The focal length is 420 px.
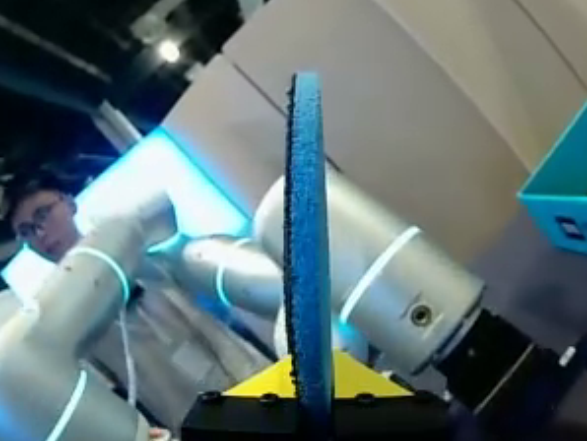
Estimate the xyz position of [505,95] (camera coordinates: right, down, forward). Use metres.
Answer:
(1.016, -0.598, 1.750)

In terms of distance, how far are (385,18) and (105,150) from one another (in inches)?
251.22

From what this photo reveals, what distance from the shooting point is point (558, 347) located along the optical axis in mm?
513

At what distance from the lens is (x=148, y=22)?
576.4 centimetres

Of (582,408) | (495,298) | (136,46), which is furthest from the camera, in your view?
(136,46)

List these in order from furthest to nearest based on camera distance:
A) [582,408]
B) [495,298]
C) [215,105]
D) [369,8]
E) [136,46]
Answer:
1. [136,46]
2. [215,105]
3. [369,8]
4. [495,298]
5. [582,408]

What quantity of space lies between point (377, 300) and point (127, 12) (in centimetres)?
644.1

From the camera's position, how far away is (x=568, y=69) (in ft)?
6.142

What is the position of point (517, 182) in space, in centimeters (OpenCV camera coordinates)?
(106.6, -17.6, 177.6)

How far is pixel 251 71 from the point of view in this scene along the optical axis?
1.858 meters

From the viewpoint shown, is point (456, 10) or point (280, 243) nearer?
point (280, 243)

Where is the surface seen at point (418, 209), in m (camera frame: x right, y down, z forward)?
(0.587, -0.048, 1.891)

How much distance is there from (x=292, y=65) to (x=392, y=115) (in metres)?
0.514

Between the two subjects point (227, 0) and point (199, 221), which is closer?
point (199, 221)

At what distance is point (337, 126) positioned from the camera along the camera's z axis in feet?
6.084

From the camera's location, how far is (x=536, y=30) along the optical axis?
1.840 meters

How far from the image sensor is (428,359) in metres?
0.280

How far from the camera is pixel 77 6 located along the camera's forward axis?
4502mm

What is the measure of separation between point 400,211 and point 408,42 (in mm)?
791

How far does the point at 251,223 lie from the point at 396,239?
5.456 feet

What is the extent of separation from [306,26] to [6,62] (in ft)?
15.332

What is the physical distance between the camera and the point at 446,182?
6.019 feet

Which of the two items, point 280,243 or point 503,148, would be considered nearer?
point 280,243
